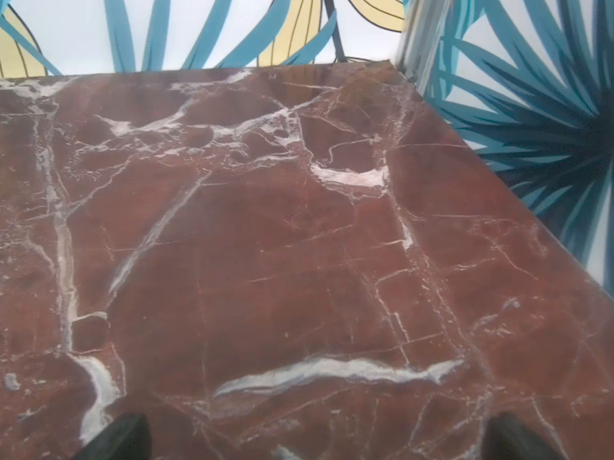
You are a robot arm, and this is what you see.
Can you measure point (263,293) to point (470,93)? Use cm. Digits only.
33.8

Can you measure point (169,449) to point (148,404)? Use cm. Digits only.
2.3

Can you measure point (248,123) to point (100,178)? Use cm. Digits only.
12.9

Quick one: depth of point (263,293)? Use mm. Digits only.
215

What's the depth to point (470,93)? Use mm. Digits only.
403

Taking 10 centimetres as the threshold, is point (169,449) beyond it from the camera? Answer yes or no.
Yes

